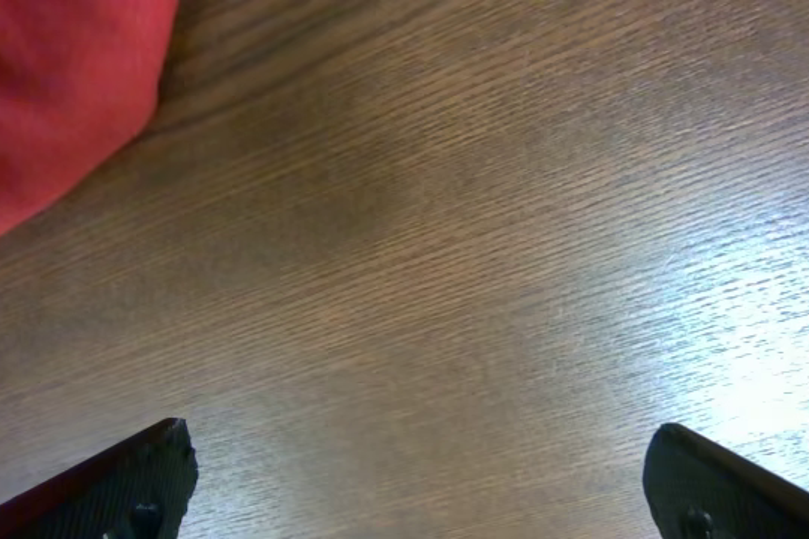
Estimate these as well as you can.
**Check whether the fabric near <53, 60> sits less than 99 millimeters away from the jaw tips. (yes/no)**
No

